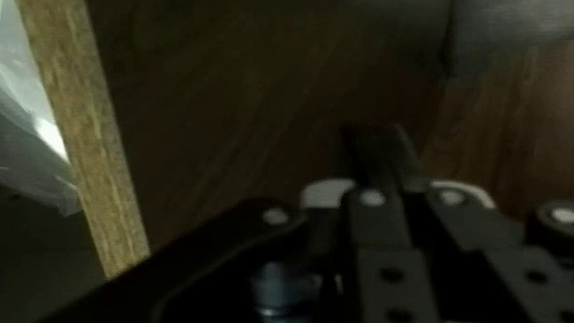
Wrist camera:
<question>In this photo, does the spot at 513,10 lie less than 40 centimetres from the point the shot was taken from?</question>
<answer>no</answer>
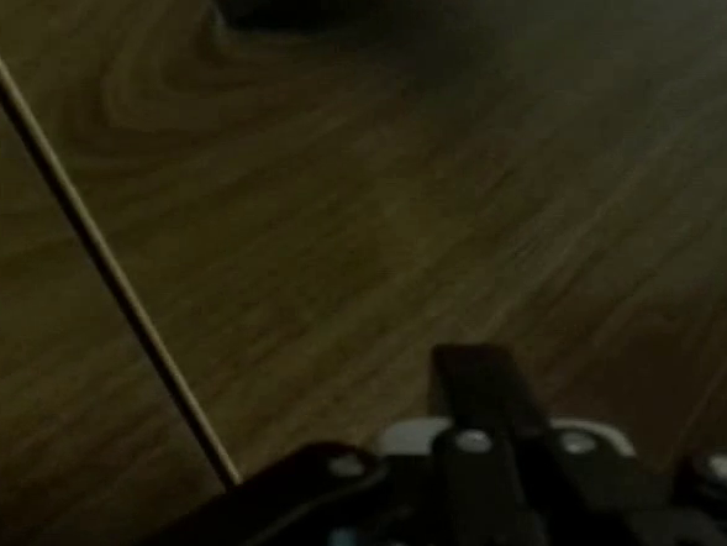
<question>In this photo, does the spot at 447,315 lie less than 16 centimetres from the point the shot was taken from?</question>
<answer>no</answer>
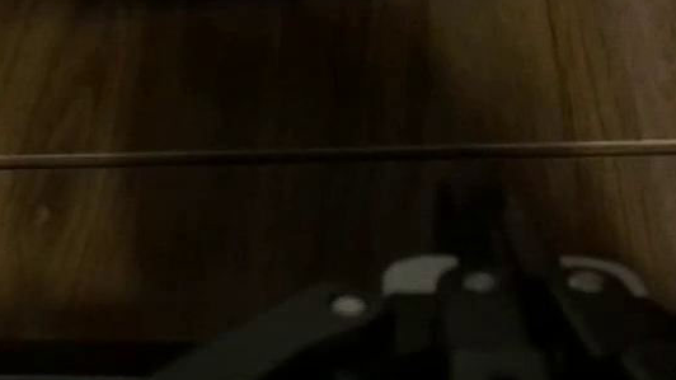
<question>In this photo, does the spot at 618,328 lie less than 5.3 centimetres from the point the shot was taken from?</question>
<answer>no</answer>
